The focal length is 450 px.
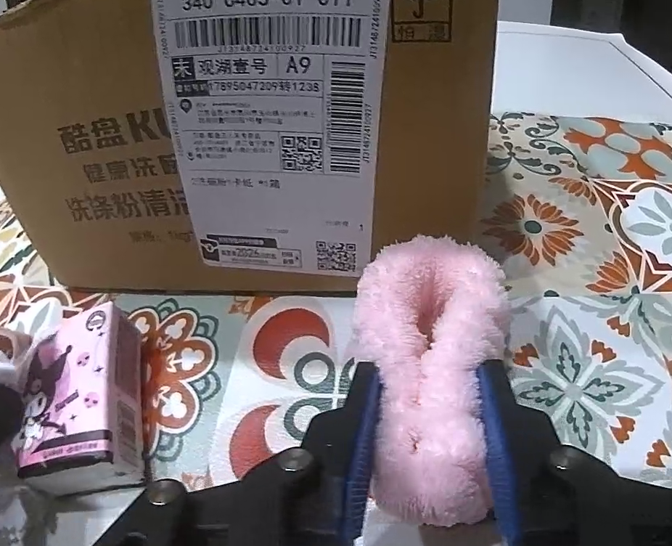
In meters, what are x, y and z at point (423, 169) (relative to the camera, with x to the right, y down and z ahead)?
(0.028, -0.034, 0.143)

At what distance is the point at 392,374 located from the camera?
0.116 metres

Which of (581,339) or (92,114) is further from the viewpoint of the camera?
(581,339)

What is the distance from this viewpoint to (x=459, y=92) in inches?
4.79

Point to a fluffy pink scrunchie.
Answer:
(432,337)

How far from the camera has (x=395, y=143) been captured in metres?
0.138

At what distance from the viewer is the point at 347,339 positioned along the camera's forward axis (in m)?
0.182

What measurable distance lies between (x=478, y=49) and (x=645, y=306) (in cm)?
13.9

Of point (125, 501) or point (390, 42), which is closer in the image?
point (390, 42)

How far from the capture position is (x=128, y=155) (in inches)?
6.02

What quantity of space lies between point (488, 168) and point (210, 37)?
18.9 centimetres

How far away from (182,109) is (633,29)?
11.258ft

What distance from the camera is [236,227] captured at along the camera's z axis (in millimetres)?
173

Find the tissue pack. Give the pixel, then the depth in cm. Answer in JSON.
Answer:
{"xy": [80, 402], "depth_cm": 14.2}

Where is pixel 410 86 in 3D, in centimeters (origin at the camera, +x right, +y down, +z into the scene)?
(2.0, -5.5, 12.3)

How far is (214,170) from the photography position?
0.505 feet

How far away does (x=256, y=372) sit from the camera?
0.579 feet

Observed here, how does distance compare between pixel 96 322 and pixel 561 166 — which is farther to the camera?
pixel 561 166

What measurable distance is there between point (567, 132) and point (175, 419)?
11.85 inches
